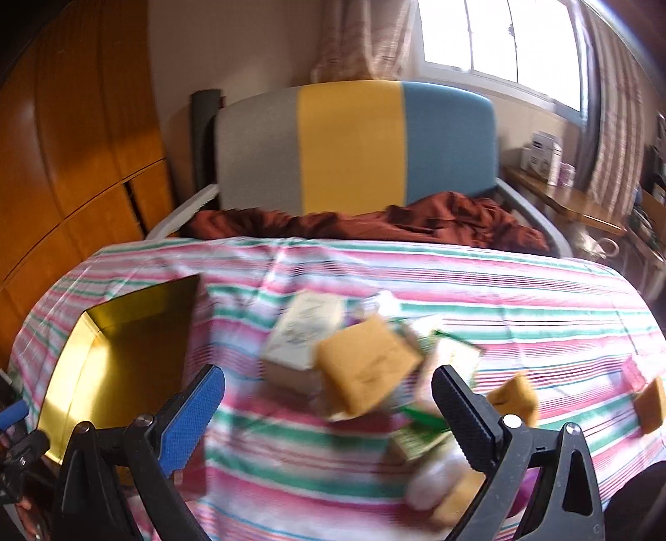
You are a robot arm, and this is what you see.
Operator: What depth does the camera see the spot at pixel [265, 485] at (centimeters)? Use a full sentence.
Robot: The distance between the lens and the spot at pixel [265, 485] is 16.8 centimeters.
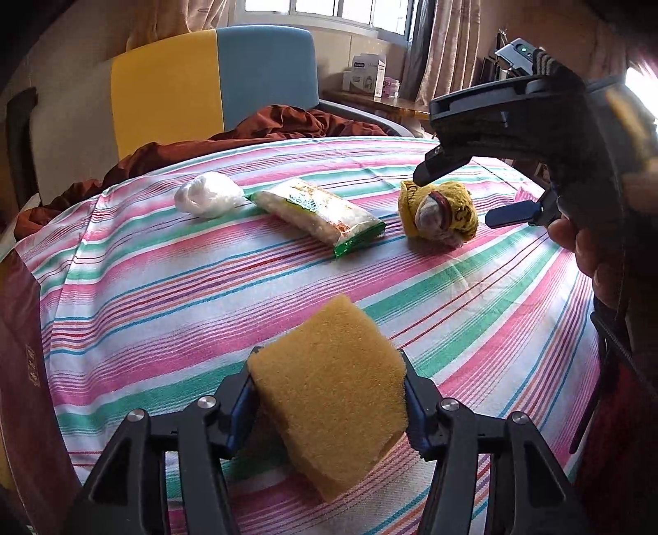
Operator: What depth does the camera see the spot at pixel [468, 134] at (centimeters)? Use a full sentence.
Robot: The distance between the lens and the spot at pixel [468, 134] is 10.1 centimeters.
